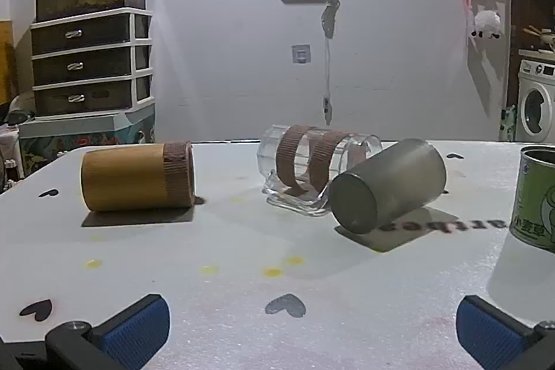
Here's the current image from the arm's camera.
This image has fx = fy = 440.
If a spotlight sweeping sideways lit the grey metal cup seen at (402, 178) first and then the green tin cup seen at (554, 175), which way was it moving, right or left?
A. right
B. left

A

If this photo were rotated 360 degrees, which side would the green tin cup seen at (554, 175) be on, left or right?
A. right
B. left

A

